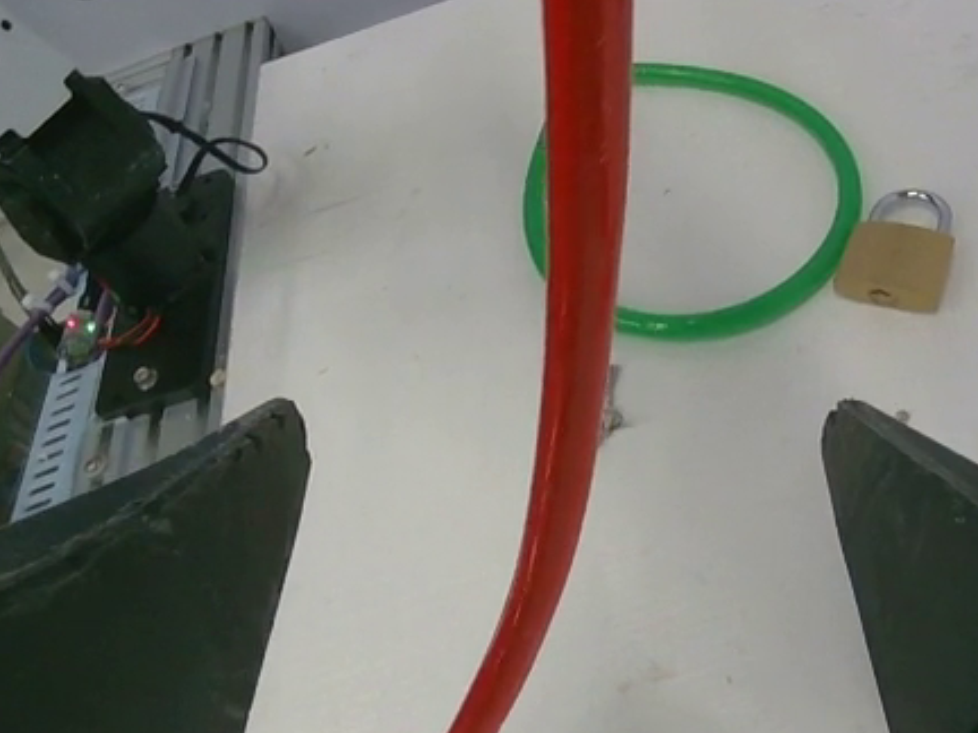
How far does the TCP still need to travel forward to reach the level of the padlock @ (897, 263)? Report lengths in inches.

approximately 8.0 inches

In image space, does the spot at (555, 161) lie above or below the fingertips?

above

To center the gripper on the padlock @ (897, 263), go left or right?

right

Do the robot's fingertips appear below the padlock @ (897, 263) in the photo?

yes

